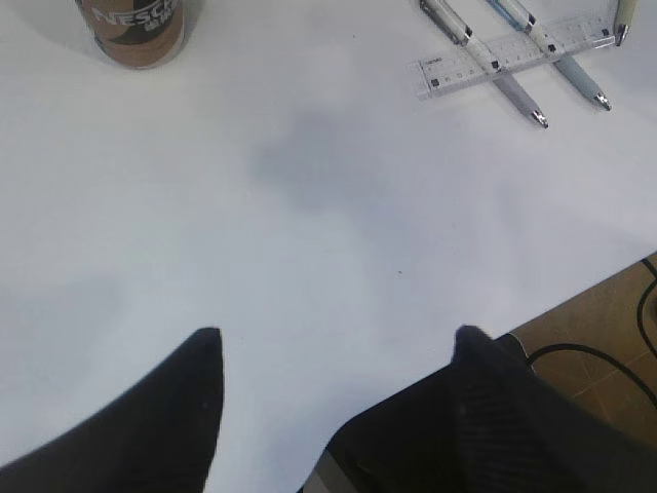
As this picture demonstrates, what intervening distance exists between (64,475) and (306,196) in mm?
283

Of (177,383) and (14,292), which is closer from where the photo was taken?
(177,383)

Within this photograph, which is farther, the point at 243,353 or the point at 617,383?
the point at 617,383

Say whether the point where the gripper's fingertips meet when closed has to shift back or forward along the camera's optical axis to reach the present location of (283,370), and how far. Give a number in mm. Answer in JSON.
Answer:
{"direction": "forward", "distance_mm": 201}

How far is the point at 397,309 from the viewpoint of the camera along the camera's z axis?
1.119ft

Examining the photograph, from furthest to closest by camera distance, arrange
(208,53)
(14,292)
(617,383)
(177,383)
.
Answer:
(617,383) → (208,53) → (14,292) → (177,383)

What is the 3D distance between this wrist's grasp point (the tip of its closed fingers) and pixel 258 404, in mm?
214

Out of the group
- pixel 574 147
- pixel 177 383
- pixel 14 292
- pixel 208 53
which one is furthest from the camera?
pixel 574 147

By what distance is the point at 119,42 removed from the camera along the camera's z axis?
0.973 ft

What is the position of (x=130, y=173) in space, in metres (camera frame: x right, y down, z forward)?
(-0.125, -0.036, 0.322)

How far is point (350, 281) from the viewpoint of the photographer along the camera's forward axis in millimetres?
338

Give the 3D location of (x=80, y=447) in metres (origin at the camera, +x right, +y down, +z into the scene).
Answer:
(-0.035, 0.030, 0.071)

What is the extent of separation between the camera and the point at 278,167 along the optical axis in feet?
1.12

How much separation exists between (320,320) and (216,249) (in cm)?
8.2

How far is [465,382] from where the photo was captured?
0.11 m

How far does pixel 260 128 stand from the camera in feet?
1.12

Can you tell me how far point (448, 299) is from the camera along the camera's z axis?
0.35 m

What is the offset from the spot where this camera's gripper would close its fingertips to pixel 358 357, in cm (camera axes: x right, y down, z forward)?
(1.7, 5.2, 21.1)

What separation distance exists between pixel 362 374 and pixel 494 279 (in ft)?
0.38

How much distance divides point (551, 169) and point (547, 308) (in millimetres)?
103

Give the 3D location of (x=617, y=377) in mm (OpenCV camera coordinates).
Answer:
(680, 348, 1201)

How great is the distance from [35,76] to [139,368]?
193 millimetres

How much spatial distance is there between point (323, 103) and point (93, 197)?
162 mm

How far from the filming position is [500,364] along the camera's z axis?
0.10 metres

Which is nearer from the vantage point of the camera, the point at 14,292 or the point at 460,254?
the point at 14,292

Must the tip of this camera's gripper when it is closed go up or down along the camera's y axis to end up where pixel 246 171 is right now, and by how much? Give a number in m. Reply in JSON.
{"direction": "up", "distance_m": 0.071}

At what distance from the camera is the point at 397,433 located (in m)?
0.46
